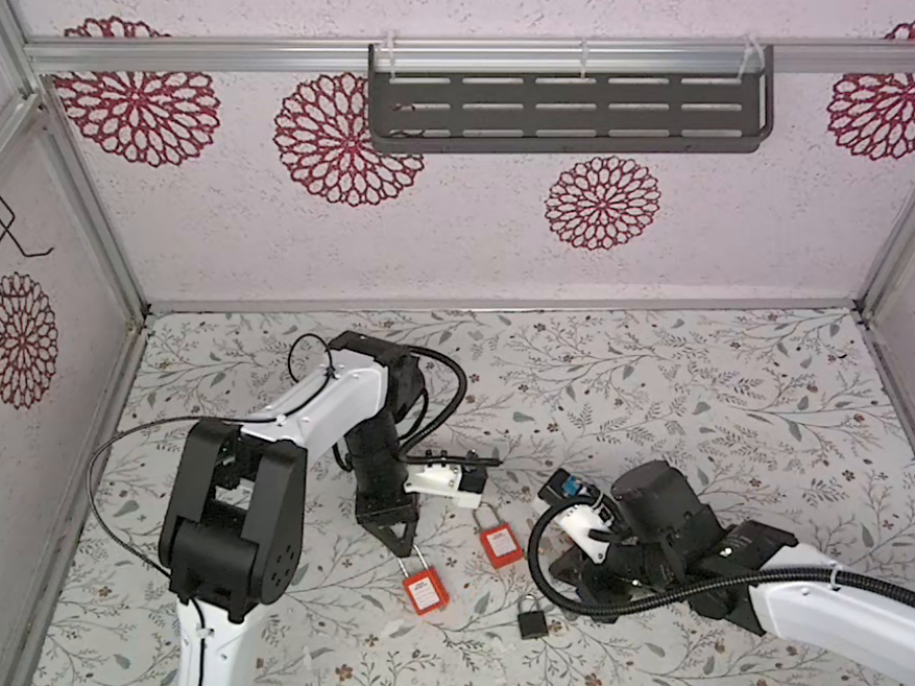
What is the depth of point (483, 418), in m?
1.105
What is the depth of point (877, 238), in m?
1.190
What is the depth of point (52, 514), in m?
1.059
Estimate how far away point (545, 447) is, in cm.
107.4
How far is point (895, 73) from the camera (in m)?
0.989
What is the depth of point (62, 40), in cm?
92.9
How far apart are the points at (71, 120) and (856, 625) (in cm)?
105.3
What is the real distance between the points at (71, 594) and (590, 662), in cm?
62.3
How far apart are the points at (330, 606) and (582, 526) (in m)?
0.346
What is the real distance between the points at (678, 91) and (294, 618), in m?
0.784
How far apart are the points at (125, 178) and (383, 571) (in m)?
0.656
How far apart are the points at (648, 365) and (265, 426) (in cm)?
70.5
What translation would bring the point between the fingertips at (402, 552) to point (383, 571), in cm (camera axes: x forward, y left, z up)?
3.2, 2.6, -3.0
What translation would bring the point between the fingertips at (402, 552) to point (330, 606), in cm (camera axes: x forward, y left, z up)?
0.7, 8.7, -6.5
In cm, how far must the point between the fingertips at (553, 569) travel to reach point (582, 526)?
11.5
